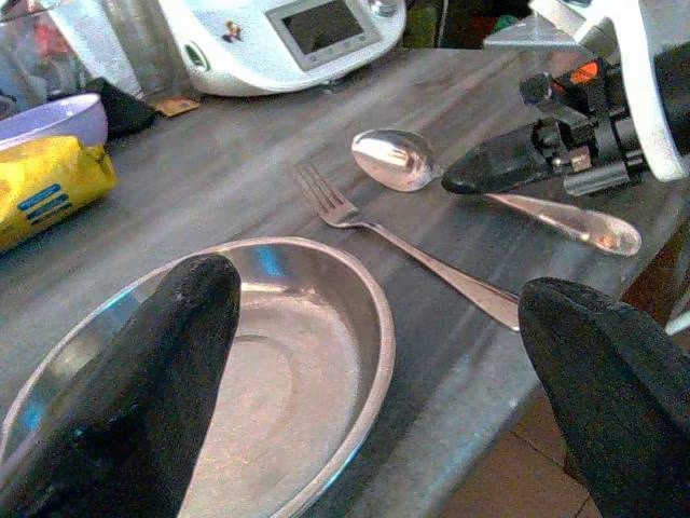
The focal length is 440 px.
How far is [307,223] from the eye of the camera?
288mm

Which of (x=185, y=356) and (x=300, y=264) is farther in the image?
(x=300, y=264)

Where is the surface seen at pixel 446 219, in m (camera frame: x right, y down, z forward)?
(0.058, -0.023, 0.257)

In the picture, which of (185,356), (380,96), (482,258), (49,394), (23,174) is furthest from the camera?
(380,96)

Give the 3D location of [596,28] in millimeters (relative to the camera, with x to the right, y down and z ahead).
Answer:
(111, -103, 194)

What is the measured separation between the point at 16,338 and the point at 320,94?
1.231 feet

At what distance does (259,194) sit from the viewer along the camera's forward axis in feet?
1.10

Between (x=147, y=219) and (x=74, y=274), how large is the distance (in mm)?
67

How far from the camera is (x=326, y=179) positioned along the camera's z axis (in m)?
0.33

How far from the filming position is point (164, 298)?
75 millimetres

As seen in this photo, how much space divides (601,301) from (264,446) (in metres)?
0.13

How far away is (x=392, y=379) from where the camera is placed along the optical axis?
0.592ft

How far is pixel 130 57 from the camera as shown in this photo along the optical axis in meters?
0.56

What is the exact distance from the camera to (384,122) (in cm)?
39.8

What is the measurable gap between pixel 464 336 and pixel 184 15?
43.9 centimetres

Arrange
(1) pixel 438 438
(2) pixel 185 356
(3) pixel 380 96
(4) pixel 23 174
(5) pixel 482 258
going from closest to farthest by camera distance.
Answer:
1. (2) pixel 185 356
2. (1) pixel 438 438
3. (5) pixel 482 258
4. (4) pixel 23 174
5. (3) pixel 380 96

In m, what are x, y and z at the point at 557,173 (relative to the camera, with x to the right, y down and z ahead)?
(0.106, -0.043, 0.218)

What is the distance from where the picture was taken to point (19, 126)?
47.0 centimetres

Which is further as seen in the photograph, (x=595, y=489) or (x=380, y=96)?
(x=380, y=96)

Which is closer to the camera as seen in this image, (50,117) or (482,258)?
(482,258)

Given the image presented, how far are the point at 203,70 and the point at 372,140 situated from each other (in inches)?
12.27

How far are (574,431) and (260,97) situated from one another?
1.764 ft

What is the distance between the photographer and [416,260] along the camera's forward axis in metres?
0.23
